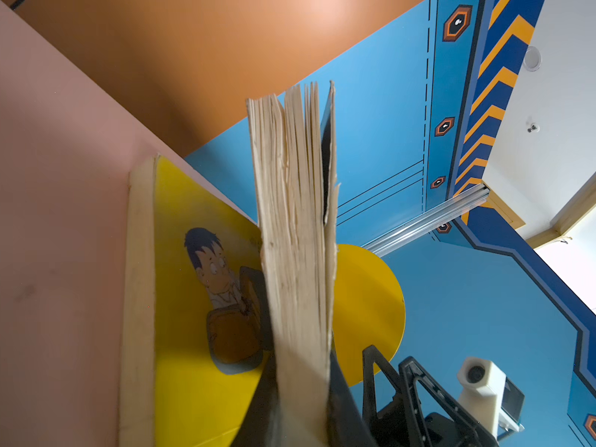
the yellow book at column 193, row 309 depth (from camera) (m): 0.12
the point at column 5, row 209 distance to camera (m): 0.08
depth order the point at column 438, row 116 vs the point at column 12, row 89 - farther: point at column 438, row 116
the point at column 180, row 409 camera distance (m): 0.09
range to the point at column 532, row 399 (m): 0.56
camera depth of the point at column 405, row 229 (m): 0.80
measured depth of the point at column 22, row 177 (m): 0.09
line length the point at column 532, row 399 to the yellow book at column 193, row 309 (m): 0.79
